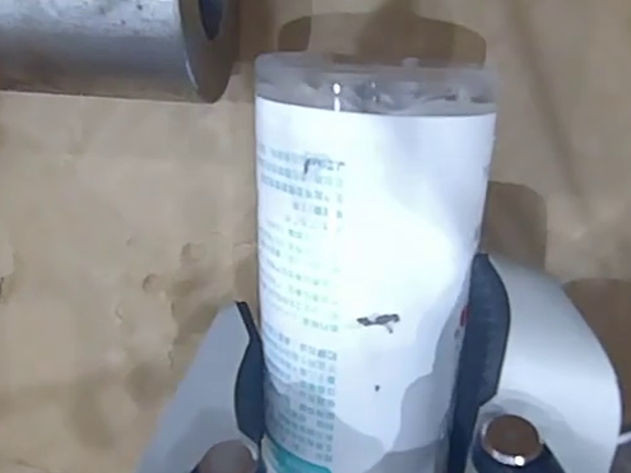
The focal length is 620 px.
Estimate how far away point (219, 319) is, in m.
0.116
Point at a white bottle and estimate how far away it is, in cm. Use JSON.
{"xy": [372, 161], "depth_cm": 8.5}
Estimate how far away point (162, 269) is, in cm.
13.6
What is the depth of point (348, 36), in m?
0.116
